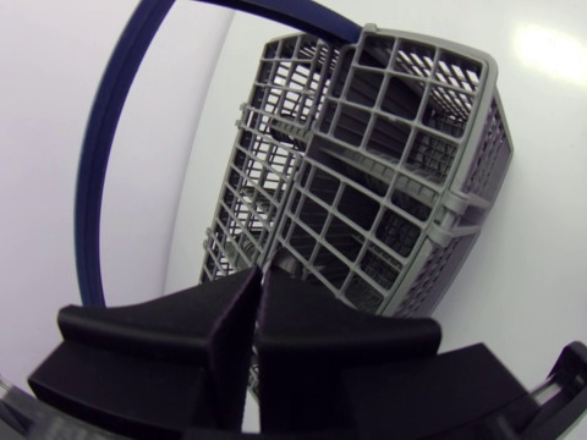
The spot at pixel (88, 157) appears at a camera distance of 2.7 inches.
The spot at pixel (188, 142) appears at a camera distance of 23.4 inches.
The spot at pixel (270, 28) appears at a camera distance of 14.4 inches.
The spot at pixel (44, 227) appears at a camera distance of 18.2 inches.
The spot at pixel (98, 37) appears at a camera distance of 13.9 inches.
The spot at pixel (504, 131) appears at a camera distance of 4.2 inches.
